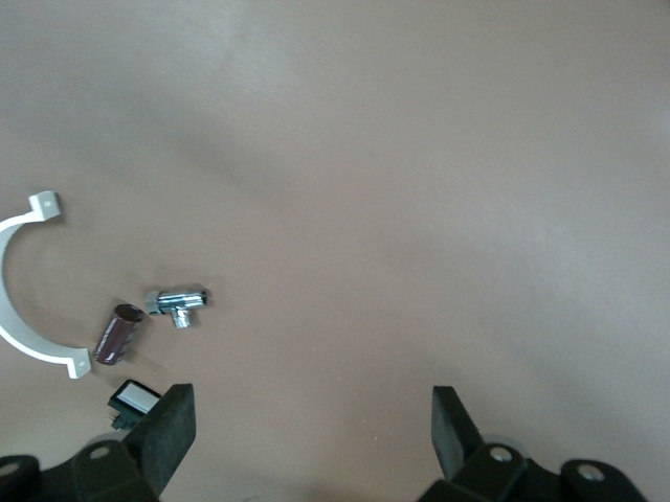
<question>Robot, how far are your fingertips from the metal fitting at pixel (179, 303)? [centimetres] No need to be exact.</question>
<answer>That's about 29 cm.</answer>
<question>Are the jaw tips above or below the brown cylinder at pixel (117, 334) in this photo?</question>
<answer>In the photo, the jaw tips are below the brown cylinder at pixel (117, 334).</answer>
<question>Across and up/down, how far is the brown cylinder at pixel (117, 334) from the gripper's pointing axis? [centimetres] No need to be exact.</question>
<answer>It's 22 cm to the left and 4 cm down in the gripper's frame.</answer>
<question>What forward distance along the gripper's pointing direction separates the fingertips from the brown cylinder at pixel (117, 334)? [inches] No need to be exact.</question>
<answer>I'd say 10 in.</answer>
